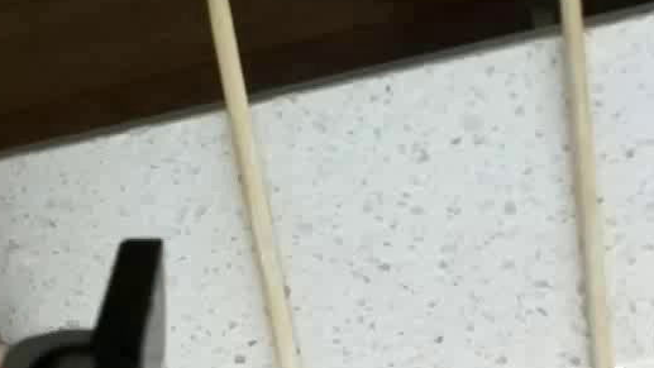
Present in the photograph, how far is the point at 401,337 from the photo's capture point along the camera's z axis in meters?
0.284

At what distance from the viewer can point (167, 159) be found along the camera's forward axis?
0.280 m

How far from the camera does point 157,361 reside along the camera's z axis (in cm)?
14.4

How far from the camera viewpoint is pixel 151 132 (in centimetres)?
27.9

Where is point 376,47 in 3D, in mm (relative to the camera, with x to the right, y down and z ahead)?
(60, -174, 1188)

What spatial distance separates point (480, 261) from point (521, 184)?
0.084 ft

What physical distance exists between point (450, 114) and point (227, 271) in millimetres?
83

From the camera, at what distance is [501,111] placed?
0.875 feet

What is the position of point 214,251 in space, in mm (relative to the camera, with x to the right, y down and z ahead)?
(-35, 21, 285)

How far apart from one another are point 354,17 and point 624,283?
94.1 cm

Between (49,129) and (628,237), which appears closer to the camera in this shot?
(628,237)

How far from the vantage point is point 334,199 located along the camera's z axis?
0.277m

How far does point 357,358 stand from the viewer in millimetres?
287

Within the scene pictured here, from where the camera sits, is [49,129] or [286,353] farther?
[49,129]

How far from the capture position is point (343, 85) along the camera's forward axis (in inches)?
10.63

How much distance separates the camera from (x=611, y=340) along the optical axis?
27.8 centimetres

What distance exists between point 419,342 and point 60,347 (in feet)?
0.588

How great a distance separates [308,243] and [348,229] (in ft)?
0.043

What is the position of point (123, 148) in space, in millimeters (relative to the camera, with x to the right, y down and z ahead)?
(-63, -11, 281)
